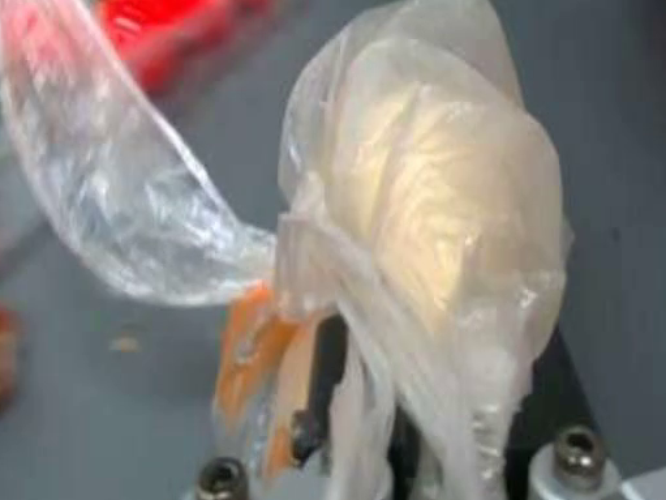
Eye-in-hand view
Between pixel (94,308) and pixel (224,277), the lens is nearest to pixel (224,277).
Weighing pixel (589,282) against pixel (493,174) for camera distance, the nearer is pixel (493,174).
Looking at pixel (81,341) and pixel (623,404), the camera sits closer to pixel (623,404).
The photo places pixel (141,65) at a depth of 9.1 inches.
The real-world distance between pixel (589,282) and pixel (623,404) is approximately 1.2 inches.
